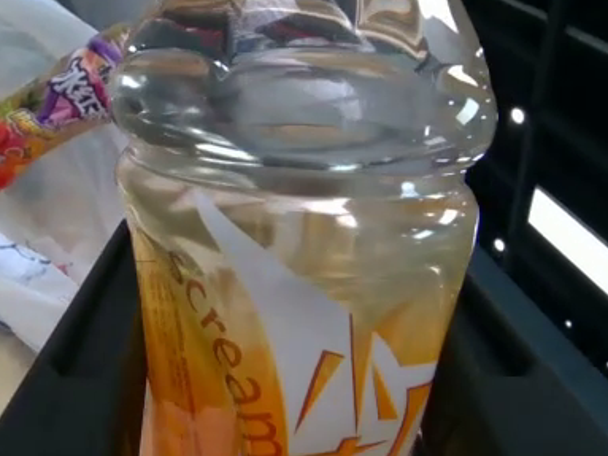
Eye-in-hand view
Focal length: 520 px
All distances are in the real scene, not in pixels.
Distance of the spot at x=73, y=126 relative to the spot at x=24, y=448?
37.7 cm
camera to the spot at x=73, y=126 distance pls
39.4 cm
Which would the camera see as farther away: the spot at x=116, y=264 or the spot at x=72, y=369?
the spot at x=116, y=264
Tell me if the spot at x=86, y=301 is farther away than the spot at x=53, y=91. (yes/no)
no
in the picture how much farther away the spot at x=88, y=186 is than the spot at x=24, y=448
44.3 cm
